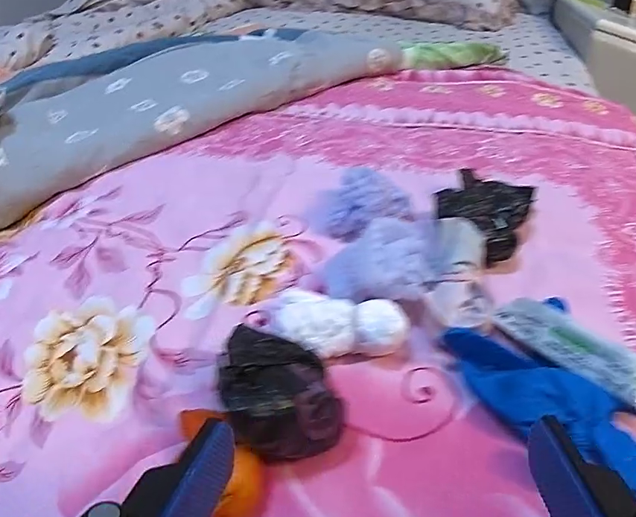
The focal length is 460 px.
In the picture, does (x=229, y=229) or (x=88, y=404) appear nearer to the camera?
(x=88, y=404)

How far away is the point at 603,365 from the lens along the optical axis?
0.227 meters

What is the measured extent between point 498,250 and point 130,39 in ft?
3.668

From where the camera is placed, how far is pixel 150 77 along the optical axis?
2.234ft

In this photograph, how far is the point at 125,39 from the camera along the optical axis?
1021mm

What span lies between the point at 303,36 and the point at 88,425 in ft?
2.635

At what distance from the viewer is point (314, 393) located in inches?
8.27

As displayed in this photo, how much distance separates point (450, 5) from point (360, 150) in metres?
1.134

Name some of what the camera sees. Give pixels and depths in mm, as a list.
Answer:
- black bag (281, 405): 198 mm
- orange (240, 491): 193 mm

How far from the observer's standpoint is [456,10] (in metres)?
1.301

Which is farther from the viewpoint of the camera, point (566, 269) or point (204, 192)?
point (204, 192)

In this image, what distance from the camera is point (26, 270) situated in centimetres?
36.4

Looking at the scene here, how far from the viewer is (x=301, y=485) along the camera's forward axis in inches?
8.49

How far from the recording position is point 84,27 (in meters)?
1.221

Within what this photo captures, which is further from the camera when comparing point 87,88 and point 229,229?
point 87,88

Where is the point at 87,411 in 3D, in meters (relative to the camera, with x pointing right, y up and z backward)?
(-0.151, -0.093, -0.255)

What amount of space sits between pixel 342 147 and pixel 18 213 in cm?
38.2

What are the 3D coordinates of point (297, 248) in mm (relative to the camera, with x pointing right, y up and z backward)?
(-17, 8, -372)
